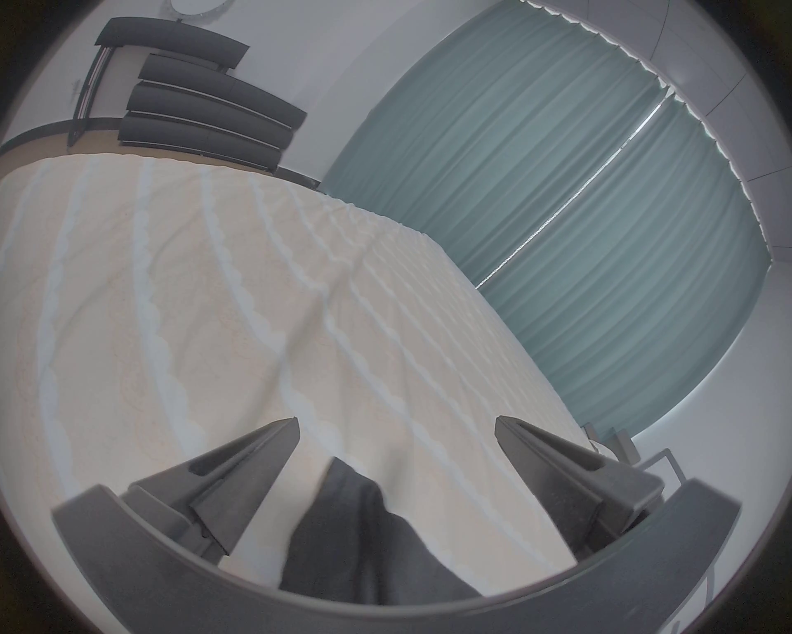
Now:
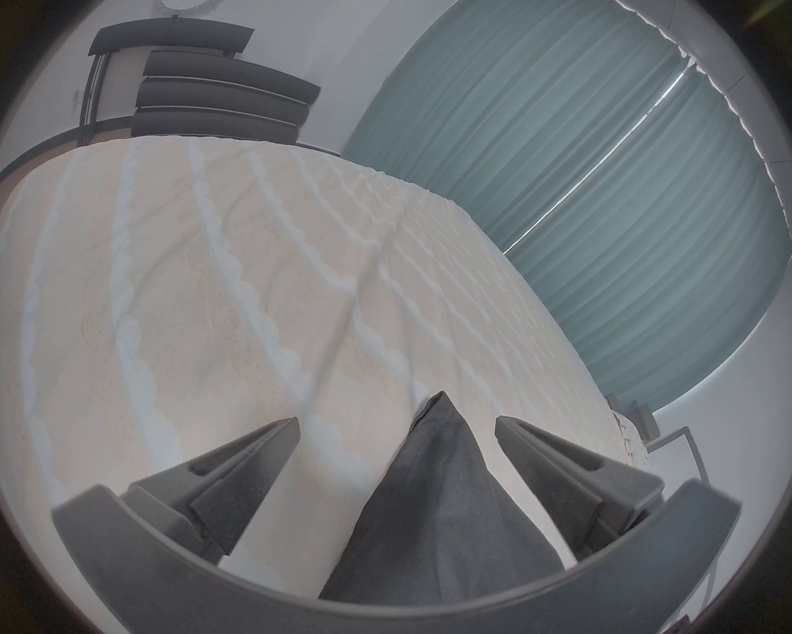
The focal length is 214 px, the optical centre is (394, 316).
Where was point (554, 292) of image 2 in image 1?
[527, 324]
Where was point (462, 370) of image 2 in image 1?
[415, 433]
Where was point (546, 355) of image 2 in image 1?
[519, 395]
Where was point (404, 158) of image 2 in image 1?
[383, 190]
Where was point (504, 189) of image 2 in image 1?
[478, 224]
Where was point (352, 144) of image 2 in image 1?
[332, 173]
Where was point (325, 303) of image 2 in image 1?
[246, 365]
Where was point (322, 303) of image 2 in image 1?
[243, 365]
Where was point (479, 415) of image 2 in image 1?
[434, 486]
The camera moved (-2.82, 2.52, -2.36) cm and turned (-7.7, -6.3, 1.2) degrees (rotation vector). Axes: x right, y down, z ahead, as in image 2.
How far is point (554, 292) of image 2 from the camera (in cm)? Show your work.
Match in image 1: (527, 324)
Lens distortion: too large to triangulate
Depth: about 117.3 cm
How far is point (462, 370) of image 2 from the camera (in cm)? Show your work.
Match in image 1: (415, 433)
Lens distortion: too large to triangulate
Depth: about 21.0 cm
